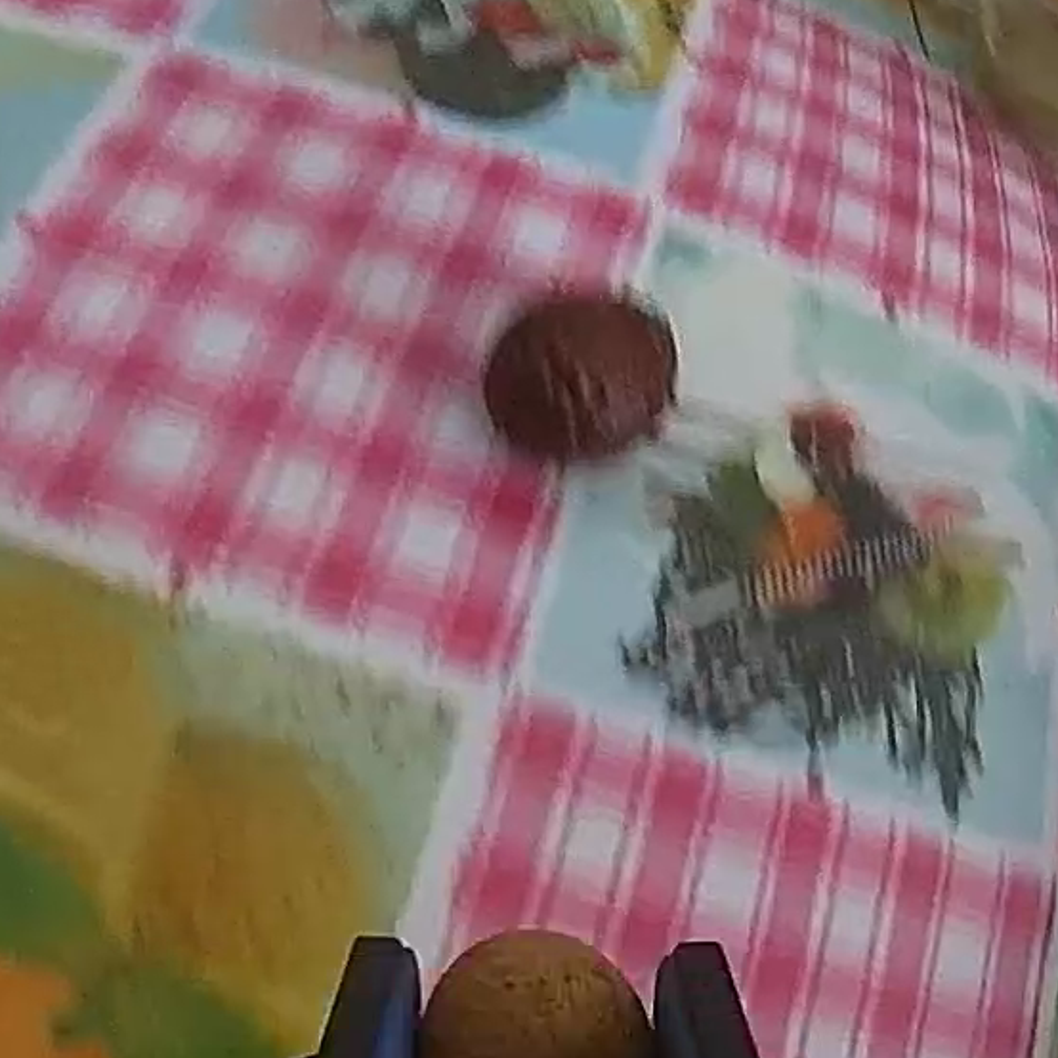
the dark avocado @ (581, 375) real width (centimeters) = 3
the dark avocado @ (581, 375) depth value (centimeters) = 19
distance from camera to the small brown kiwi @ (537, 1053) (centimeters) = 10
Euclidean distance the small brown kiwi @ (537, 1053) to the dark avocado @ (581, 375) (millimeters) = 124
